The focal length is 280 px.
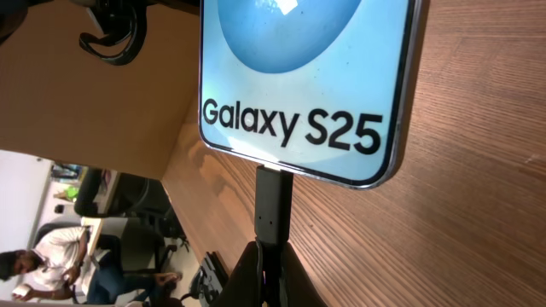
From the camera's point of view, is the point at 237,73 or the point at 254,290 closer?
the point at 254,290

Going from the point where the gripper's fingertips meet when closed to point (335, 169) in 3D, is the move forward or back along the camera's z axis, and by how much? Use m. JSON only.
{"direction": "back", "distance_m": 0.029}

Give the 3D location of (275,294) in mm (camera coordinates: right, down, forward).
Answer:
(2, 45, 88)

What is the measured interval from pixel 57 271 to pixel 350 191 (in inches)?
96.06

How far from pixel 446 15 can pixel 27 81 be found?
764mm

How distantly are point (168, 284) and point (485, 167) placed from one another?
7.686 feet

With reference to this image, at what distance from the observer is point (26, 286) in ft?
6.422

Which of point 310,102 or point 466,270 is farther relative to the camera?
point 466,270

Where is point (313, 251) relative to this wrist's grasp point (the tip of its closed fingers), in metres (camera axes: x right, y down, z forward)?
(0.057, 0.096, 0.268)

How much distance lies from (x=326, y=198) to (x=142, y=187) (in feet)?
5.401

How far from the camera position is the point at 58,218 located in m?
1.962

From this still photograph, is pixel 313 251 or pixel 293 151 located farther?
pixel 313 251

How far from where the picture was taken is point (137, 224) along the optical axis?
7.598 ft

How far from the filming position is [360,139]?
61 mm

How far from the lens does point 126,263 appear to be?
6.897 ft

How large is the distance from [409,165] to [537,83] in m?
0.121

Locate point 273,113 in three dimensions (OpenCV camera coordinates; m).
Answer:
(0.001, -0.011, 0.077)

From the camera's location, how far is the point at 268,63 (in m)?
0.077

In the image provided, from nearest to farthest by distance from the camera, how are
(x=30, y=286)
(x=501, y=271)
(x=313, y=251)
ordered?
1. (x=501, y=271)
2. (x=313, y=251)
3. (x=30, y=286)

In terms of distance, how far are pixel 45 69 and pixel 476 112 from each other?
769 millimetres

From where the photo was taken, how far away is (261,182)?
0.278 ft

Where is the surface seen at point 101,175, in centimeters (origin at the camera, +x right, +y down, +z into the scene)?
(-86.9, 11.5, 141.1)

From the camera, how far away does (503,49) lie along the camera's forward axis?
0.251 metres

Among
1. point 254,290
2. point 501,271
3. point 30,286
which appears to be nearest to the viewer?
point 254,290

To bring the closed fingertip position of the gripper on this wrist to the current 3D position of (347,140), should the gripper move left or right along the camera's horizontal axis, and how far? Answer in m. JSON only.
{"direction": "right", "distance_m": 0.018}

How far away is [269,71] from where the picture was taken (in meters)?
0.077

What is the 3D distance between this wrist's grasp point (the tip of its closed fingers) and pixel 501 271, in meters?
0.232
